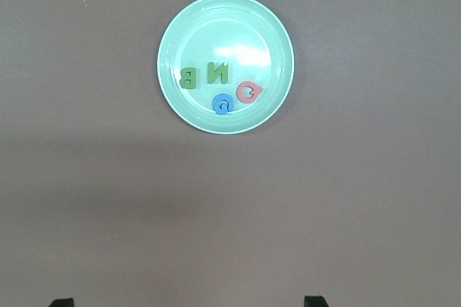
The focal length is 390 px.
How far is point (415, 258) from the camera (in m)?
0.634
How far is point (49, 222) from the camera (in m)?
0.639
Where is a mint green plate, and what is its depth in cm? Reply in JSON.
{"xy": [225, 56], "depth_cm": 58.0}
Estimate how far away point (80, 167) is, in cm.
62.0
